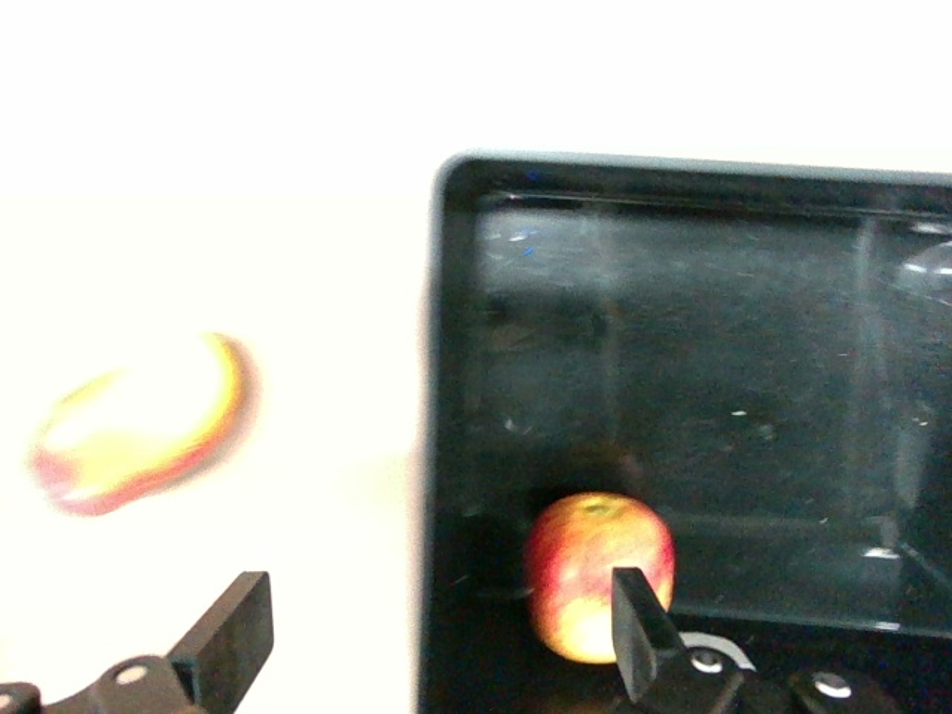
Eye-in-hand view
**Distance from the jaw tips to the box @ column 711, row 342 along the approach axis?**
Around 133 mm forward.

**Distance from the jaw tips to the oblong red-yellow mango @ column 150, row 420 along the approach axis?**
Around 110 mm forward.

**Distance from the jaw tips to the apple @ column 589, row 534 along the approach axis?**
Around 103 mm forward.

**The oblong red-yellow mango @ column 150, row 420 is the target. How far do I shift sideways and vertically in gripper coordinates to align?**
You'd move 147 mm left and 26 mm up.

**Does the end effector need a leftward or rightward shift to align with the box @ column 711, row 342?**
It's right for the box @ column 711, row 342.

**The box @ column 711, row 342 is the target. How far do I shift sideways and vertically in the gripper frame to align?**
The gripper should go 127 mm right and 61 mm up.

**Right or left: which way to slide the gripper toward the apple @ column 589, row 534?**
Right.

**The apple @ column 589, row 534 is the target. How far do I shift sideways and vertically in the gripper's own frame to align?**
It's 61 mm right and 27 mm down.

